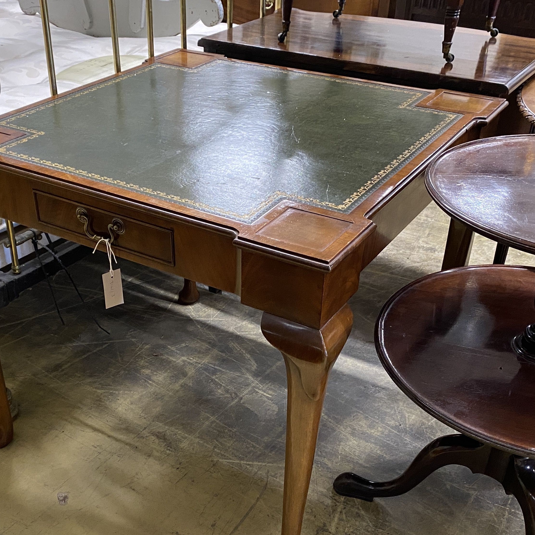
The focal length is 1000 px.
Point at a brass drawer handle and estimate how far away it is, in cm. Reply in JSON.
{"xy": [111, 227], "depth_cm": 189.6}
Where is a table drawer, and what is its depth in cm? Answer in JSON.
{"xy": [100, 224], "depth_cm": 193.0}
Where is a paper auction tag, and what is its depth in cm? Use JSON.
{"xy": [113, 288], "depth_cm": 200.4}
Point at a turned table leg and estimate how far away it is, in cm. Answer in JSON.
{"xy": [301, 427], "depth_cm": 182.6}
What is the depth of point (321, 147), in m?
2.004
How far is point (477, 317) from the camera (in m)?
2.139
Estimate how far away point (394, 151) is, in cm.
198.3
